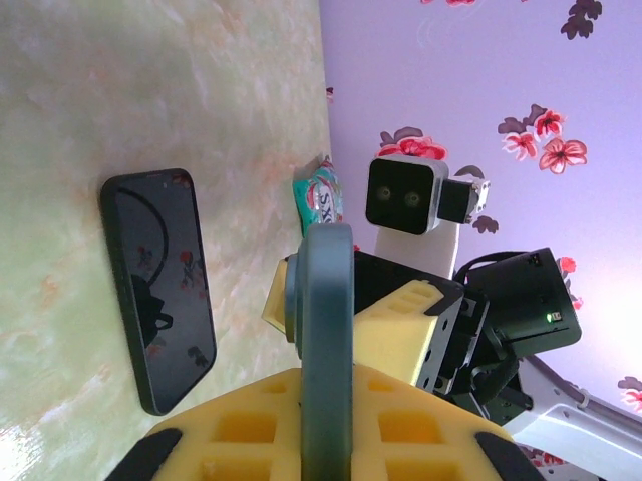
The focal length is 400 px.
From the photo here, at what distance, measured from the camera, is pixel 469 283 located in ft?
0.919

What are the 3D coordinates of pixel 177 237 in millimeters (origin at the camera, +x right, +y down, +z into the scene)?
(-94, -1, 258)

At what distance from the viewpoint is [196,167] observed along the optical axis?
299mm

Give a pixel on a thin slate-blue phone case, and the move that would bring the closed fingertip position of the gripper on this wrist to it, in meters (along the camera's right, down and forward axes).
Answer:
[326,301], offset (0.000, -0.021, -0.037)

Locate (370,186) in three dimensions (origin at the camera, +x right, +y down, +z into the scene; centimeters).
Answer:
(2.9, -3.2, 23.4)

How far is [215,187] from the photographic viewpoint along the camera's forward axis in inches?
12.82

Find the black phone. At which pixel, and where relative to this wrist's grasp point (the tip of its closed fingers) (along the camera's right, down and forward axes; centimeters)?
[155,291], offset (-10.2, 0.1, 14.4)

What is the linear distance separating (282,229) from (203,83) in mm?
197

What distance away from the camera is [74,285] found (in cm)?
19.7

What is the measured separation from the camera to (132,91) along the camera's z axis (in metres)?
0.238

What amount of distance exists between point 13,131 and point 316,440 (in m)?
0.190

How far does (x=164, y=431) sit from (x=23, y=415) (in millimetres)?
160

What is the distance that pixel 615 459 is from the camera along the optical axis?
1.051ft

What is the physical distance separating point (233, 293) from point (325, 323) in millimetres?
307

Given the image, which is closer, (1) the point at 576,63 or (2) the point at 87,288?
(2) the point at 87,288

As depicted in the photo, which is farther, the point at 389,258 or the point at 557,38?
the point at 557,38

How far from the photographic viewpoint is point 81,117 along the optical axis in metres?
0.202

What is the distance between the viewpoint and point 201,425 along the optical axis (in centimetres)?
6.3

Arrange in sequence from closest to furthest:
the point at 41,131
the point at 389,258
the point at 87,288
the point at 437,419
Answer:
the point at 437,419
the point at 41,131
the point at 87,288
the point at 389,258
